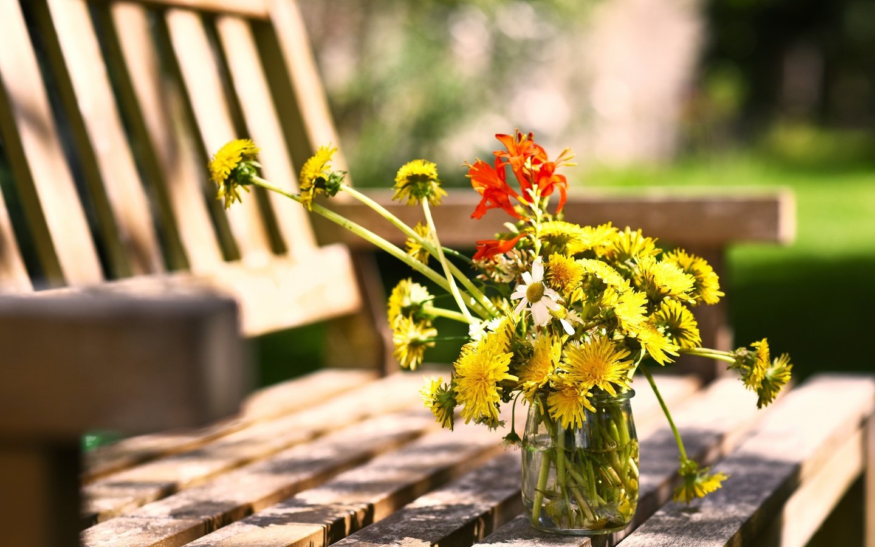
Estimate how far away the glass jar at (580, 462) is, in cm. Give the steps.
Opposite edges: (595, 395), (595, 534)
Actual size ≈ 8.8 cm
Size in pixels = 534 − 395 = 139 px
Focal length ≈ 2400 px
Distance from the camera = focal length × actual size / size in pixels = 2400 × 8.8 / 139 = 151.9 cm
